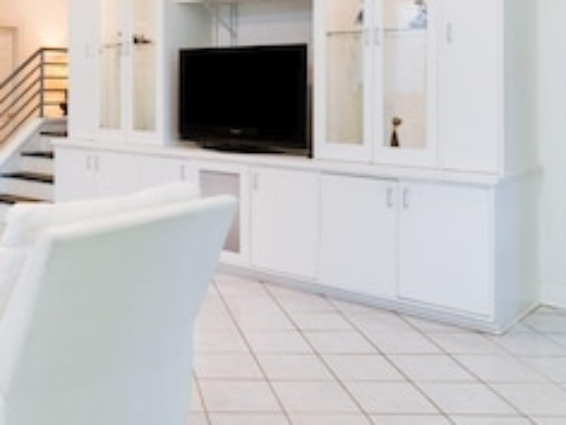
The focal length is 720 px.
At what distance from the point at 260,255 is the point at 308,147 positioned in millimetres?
776

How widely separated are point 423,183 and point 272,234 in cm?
103

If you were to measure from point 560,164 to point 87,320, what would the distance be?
3.48m

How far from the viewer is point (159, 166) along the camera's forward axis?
5.29 m

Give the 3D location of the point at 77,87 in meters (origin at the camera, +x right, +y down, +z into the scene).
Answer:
(-1.69, -1.02, 5.73)

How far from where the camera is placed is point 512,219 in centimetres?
441

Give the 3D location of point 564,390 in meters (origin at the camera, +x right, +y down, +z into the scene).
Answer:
(1.14, 0.72, 3.67)

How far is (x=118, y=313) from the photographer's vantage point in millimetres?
2028

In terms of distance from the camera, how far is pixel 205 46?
216 inches

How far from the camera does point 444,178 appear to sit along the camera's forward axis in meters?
4.24

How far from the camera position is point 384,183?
14.6 ft

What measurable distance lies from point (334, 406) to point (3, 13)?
716cm

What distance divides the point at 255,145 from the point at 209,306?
1.23 metres

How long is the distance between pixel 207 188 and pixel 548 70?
7.18 feet

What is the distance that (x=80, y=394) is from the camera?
2.08m

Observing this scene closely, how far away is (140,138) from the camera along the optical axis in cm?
547

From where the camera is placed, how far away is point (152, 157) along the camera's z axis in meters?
5.32

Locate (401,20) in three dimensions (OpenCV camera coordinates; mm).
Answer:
(664, -1139, 4426)
